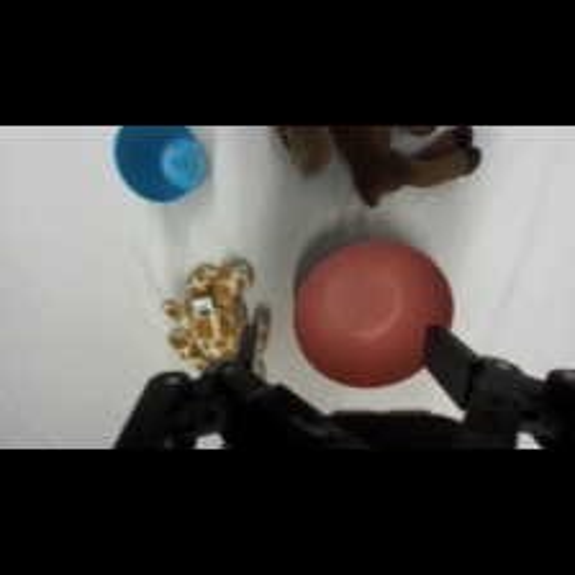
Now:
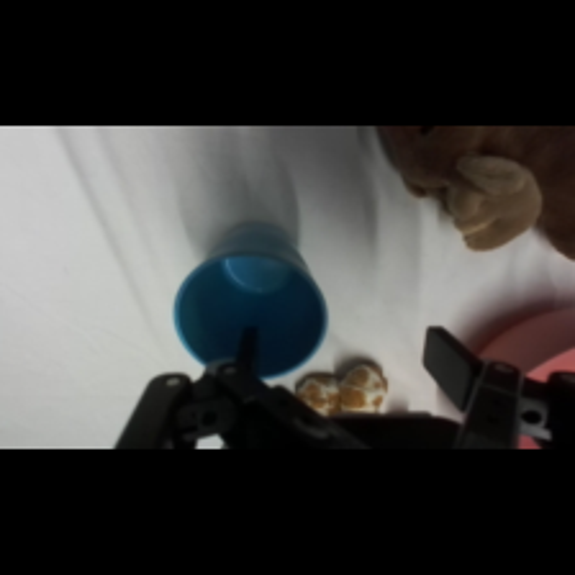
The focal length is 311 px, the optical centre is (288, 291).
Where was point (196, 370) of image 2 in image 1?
[121, 241]
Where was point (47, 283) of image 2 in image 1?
[37, 141]
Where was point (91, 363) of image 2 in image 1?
[44, 214]
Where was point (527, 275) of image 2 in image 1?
[352, 222]
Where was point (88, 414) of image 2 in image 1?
[24, 261]
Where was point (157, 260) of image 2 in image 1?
hidden
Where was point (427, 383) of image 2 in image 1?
[285, 296]
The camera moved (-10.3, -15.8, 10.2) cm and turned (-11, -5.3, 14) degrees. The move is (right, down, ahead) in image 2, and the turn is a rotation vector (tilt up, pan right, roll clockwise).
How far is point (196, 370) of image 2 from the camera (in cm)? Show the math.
Match in image 1: (121, 241)
Lens distortion: small
Corrected for the turn = (121, 241) rotated by (11, 5.3, -14) degrees = (137, 221)
Disparity in y = 221 − 370 = -149 px
Pixels from centre = 221 − 291 = -70 px
Depth = (focal length × move down − pixels from centre × move ahead) / disparity = (311 × (-15.8) − (-70) × 10.2) / (-149) = (-4913.8 − (-714)) / (-149) = -4199.8 / (-149) = 28.2 cm
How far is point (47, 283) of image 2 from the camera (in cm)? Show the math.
Match in image 1: (37, 141)
Lens distortion: small
Corrected for the turn = (37, 141) rotated by (11, 5.3, -14) degrees = (25, 142)
Disparity in y = 142 − 283 = -141 px
Pixels from centre = 142 − 291 = -149 px
Depth = (focal length × move down − pixels from centre × move ahead) / disparity = (311 × (-15.8) − (-149) × 10.2) / (-141) = (-4913.8 − (-1519.8)) / (-141) = -3394 / (-141) = 24.1 cm
